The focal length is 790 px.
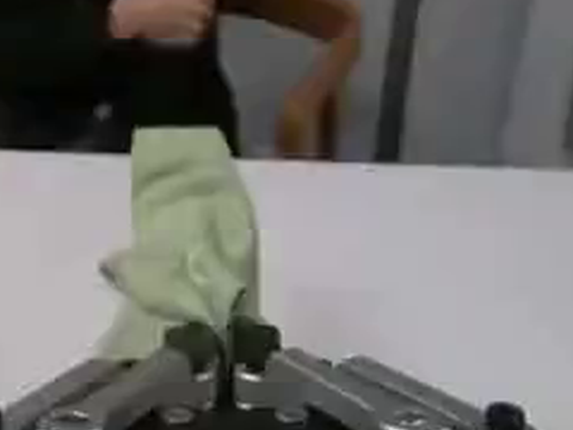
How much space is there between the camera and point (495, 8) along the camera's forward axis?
193.8 centimetres

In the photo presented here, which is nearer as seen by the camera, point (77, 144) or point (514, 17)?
point (77, 144)

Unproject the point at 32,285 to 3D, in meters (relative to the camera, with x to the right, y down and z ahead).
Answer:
(-0.162, 0.045, 0.491)

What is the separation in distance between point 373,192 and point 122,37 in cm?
47.8

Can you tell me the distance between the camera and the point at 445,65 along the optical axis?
199.4 centimetres

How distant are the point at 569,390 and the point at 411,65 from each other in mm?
1596

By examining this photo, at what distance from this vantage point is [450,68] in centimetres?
199.9

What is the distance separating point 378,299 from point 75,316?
7.53 inches

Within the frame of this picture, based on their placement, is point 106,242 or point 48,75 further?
point 48,75

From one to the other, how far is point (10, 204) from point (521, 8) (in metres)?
1.644

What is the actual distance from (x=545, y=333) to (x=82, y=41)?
693mm

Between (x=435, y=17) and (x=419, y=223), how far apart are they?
143.0 cm

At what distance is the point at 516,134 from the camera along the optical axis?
200.6 cm

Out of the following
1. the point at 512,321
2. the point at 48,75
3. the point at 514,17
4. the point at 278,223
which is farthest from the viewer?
the point at 514,17

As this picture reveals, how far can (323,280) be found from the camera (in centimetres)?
53.4

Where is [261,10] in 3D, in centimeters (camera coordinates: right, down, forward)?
(-4.8, -37.9, 144.4)

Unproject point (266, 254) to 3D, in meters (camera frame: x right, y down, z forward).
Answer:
(-0.016, 0.026, 0.552)

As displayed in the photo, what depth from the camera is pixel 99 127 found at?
1020 mm

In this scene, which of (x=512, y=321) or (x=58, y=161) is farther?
(x=58, y=161)

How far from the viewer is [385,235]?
593mm

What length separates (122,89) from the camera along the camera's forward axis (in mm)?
1021

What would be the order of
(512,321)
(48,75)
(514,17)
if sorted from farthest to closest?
1. (514,17)
2. (48,75)
3. (512,321)

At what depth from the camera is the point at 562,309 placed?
1.754 feet
